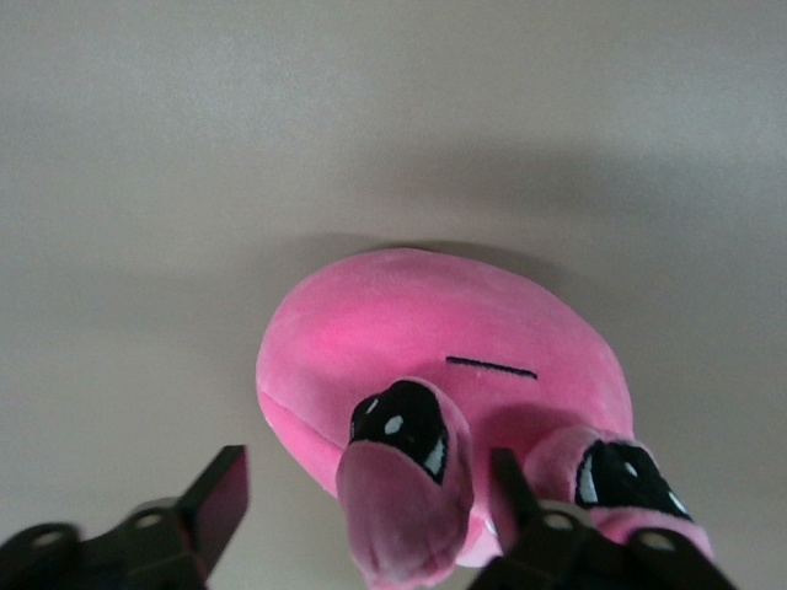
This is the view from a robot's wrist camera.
the plush at <408, 361> gripper-relative location - 14 mm right, 40 mm up, 8 mm forward
